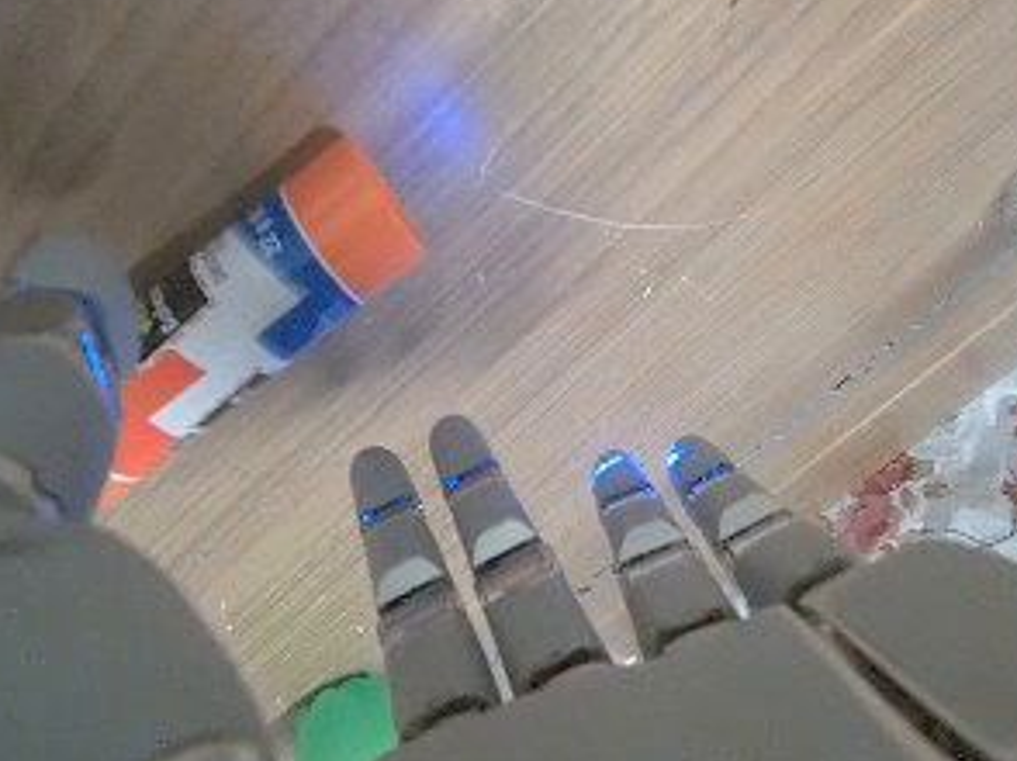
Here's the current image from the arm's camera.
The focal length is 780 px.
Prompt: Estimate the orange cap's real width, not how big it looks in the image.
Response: 1.7 centimetres

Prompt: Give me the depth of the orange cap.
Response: 14.9 centimetres

